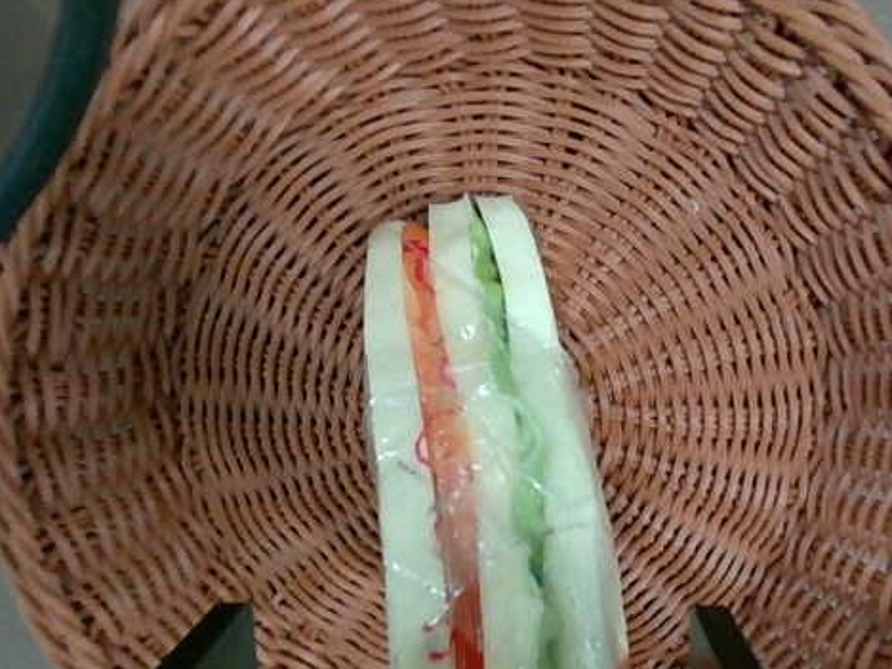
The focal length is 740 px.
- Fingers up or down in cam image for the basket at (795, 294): Up
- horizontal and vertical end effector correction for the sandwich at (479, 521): Right by 1 mm, up by 23 mm
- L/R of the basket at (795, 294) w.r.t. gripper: Right
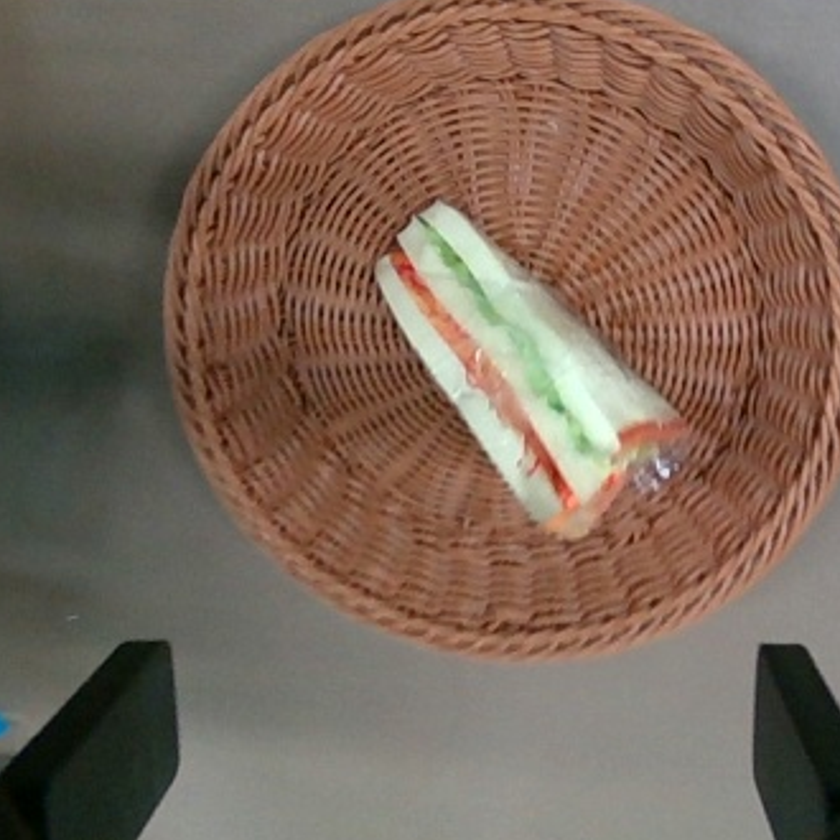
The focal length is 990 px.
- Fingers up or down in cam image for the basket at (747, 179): Up
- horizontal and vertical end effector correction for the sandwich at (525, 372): Right by 6 mm, up by 6 mm
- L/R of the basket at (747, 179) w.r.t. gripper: Right
